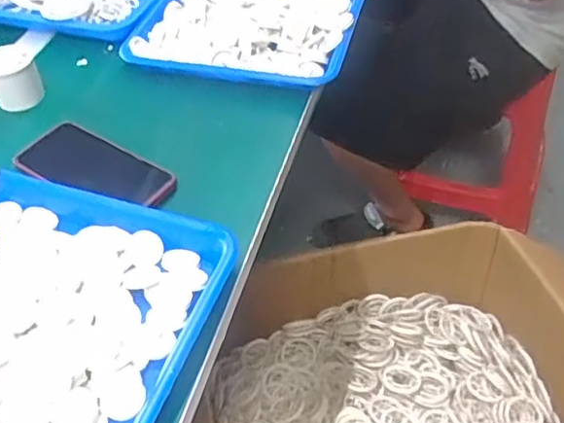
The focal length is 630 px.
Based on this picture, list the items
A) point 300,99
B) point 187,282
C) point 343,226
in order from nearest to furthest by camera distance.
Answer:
point 187,282
point 300,99
point 343,226

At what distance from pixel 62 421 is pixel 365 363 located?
2.045 ft

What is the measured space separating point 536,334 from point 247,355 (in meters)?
0.445

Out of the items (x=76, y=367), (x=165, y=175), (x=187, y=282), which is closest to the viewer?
(x=76, y=367)

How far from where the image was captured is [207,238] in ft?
1.694

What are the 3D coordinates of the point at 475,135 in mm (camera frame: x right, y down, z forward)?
(512, -201, 1684)

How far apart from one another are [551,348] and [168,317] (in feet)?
2.330

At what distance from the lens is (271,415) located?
90.5cm

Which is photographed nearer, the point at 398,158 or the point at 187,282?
the point at 187,282

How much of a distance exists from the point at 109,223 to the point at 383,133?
4.231 ft

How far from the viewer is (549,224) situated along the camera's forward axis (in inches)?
57.95

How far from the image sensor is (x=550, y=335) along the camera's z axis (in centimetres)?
96.3

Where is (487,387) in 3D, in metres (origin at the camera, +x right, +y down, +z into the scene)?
(0.304, 0.260, 0.949)

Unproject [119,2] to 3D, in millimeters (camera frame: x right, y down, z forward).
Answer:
(-207, -266, 786)

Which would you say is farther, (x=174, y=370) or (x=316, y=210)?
(x=316, y=210)

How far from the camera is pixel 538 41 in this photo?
1101mm

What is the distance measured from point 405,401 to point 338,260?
0.733 feet

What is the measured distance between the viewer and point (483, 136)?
1682 mm

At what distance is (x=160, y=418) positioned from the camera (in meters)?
0.464

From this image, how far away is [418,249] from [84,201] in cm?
54.1

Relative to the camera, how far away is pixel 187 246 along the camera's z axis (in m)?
0.522

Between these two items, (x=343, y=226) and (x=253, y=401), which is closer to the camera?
(x=253, y=401)

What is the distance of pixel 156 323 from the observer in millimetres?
474
